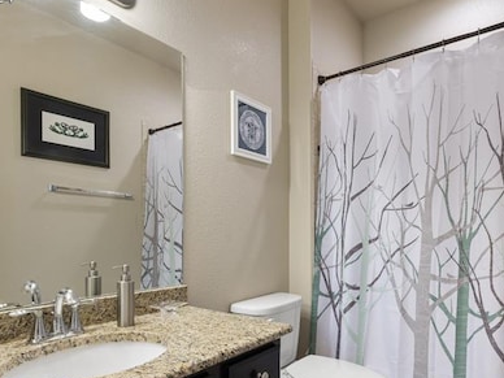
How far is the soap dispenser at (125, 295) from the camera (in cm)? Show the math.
Opposite edges: (126, 263), (125, 327)
Physical size ~ 20.8 cm
Size in the image = sqrt((126 - 125)**2 + (327 - 263)**2) = 64 px
Focal length ~ 350 px
Distance = focal length * physical size / size in the image = 350 * 20.8 / 64 = 113.8 cm
